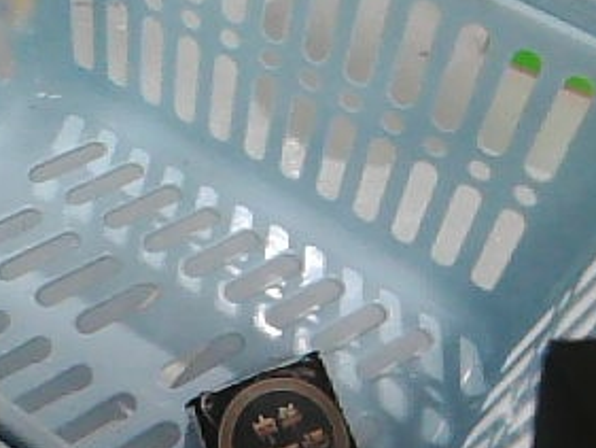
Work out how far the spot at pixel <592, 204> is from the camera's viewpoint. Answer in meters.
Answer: Around 0.365 m.
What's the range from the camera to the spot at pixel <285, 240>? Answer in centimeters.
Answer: Looks like 47.5 cm.
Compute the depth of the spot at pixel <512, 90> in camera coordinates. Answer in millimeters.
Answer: 362 mm, roughly.
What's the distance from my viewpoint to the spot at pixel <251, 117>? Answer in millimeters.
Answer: 457 mm from the camera.
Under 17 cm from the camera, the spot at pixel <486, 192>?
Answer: no
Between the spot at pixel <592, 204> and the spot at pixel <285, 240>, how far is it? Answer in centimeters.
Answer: That's roughly 15.4 cm.
